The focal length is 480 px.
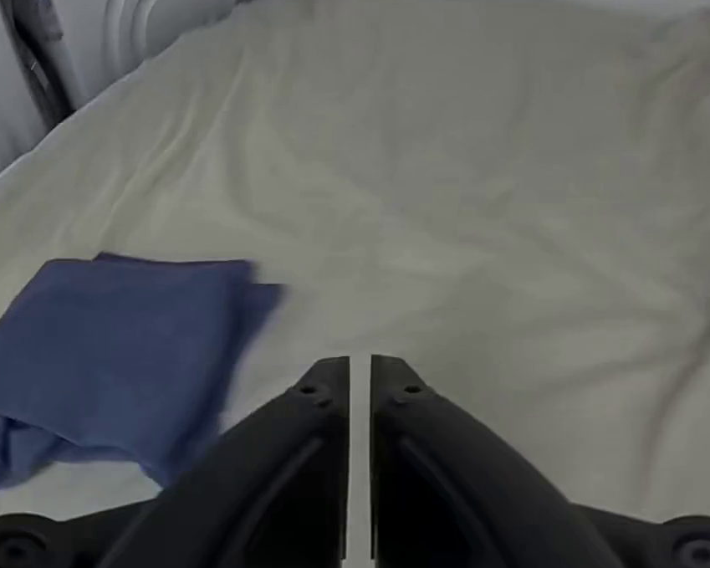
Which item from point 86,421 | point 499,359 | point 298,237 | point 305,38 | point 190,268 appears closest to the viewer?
point 86,421

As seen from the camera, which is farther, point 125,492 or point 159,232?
point 159,232

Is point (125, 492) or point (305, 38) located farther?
point (305, 38)

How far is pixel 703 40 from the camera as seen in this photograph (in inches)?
24.34

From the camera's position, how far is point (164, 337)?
0.324 m

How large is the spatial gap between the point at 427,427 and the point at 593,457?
0.256 metres

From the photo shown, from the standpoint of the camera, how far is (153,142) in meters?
0.549

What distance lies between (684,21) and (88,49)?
117.2 cm

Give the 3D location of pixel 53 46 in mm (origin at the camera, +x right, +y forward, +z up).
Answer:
(-589, 711, 416)

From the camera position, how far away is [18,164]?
1.792ft

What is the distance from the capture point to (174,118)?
23.10 inches

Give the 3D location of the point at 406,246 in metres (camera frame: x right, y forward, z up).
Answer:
(0.044, 0.405, 0.031)

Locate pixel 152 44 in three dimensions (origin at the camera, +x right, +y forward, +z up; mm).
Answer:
(-455, 891, 504)

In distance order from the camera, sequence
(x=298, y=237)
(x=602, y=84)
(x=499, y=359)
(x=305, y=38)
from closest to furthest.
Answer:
(x=499, y=359), (x=298, y=237), (x=602, y=84), (x=305, y=38)

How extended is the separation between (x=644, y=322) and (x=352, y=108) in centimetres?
41.4

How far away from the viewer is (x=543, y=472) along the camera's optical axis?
27.9cm

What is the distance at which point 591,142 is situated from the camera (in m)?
0.473

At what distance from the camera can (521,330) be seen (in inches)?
13.57

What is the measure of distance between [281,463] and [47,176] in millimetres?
610

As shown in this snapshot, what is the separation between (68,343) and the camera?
31.0cm

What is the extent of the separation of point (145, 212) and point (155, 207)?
12 millimetres

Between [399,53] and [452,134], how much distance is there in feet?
0.825

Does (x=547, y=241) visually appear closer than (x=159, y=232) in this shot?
Yes
